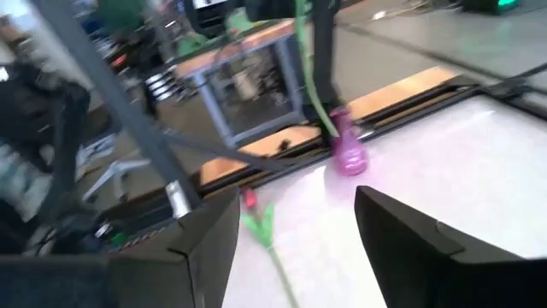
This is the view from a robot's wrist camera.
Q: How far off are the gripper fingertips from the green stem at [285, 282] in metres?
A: around 0.399 m
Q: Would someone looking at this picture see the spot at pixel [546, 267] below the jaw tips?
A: yes
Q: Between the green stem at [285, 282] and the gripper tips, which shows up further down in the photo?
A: the green stem at [285, 282]
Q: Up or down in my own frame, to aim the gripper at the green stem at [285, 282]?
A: down
